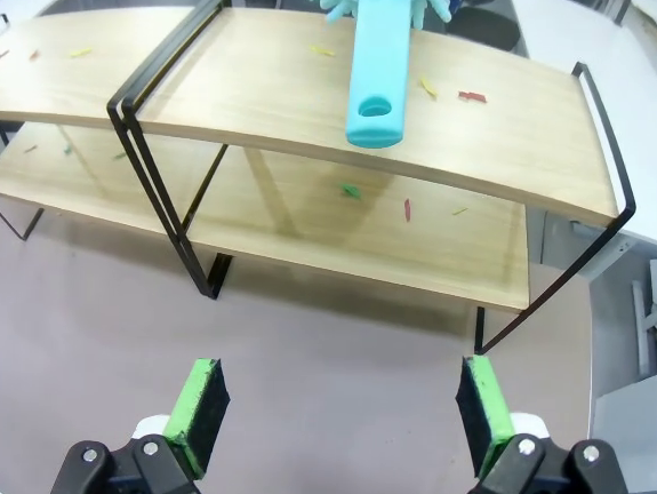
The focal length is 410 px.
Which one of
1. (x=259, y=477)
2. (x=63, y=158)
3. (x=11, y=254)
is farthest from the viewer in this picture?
(x=11, y=254)

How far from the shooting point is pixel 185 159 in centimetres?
51.2

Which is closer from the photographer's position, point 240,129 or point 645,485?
point 240,129

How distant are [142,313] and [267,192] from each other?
274mm

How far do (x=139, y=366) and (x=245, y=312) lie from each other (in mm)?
173

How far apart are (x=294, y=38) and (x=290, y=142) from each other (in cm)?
13.9

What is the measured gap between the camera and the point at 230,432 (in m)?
0.49

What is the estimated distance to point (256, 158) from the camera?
510 millimetres

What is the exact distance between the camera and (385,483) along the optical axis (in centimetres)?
46.2

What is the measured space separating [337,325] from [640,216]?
689 mm

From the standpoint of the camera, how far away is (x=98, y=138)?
533mm

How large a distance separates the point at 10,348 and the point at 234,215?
464mm

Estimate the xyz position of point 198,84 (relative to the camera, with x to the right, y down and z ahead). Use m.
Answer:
(-0.109, -0.137, 0.315)

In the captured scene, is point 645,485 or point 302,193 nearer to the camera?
point 302,193

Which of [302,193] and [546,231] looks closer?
[302,193]

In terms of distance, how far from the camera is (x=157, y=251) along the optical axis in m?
0.62

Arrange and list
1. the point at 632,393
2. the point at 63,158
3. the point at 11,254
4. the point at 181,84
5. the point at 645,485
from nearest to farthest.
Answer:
the point at 181,84, the point at 63,158, the point at 11,254, the point at 645,485, the point at 632,393

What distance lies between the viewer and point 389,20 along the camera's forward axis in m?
0.21

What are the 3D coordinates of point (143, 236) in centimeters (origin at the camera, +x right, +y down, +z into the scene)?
(-30.3, -1.9, 62.9)

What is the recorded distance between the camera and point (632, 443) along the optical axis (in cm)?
97.4

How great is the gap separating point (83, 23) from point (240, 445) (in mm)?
571

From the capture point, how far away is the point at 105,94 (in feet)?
1.03

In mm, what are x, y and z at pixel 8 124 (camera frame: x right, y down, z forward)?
(-1573, -611, 1523)
